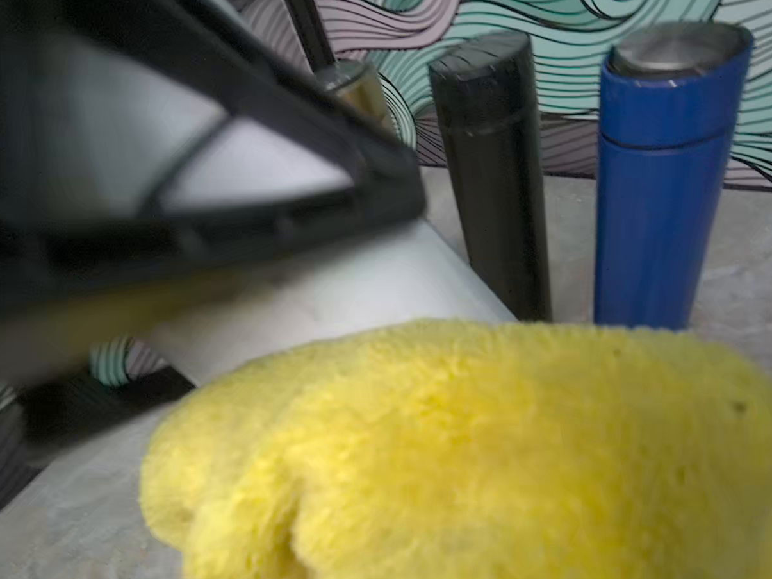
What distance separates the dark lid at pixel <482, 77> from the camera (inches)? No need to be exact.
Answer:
around 9 in
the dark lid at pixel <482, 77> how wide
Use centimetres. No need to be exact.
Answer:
around 6 cm
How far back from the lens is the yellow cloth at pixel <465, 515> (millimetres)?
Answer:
around 50 mm
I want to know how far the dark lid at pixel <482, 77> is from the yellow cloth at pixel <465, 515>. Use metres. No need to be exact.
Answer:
around 0.25 m
